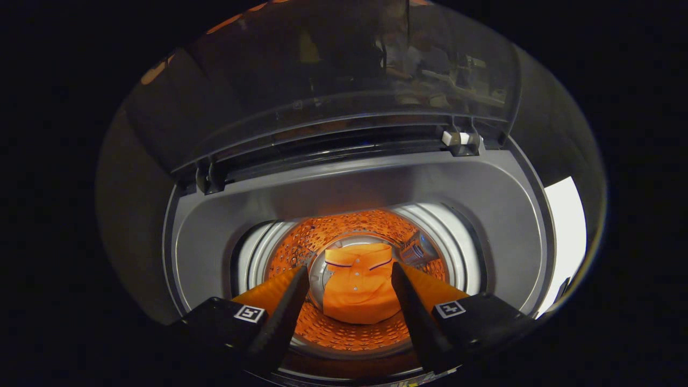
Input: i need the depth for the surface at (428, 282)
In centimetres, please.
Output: 10 cm
